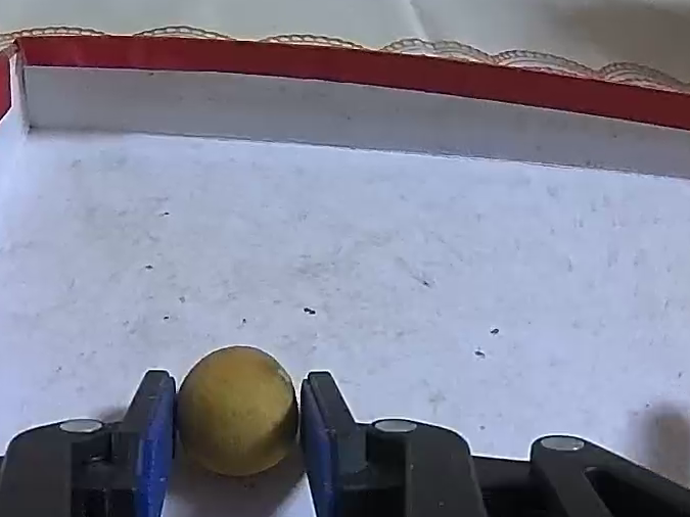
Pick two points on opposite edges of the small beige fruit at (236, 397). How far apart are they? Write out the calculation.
True size ≈ 2.5 cm
Opposite edges: (236, 346), (236, 475)
Size in pixels = 475 - 346 = 129 px
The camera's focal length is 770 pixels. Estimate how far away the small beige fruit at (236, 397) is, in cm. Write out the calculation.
Distance from the camera = focal length · true size / size in pixels = 770 · 2.5 / 129 = 14.9 cm
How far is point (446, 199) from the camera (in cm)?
23.5
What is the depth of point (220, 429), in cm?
13.9
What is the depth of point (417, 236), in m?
0.22
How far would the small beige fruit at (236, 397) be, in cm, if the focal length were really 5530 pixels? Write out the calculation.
Distance from the camera = focal length · true size / size in pixels = 5530 · 2.5 / 129 = 107.2 cm
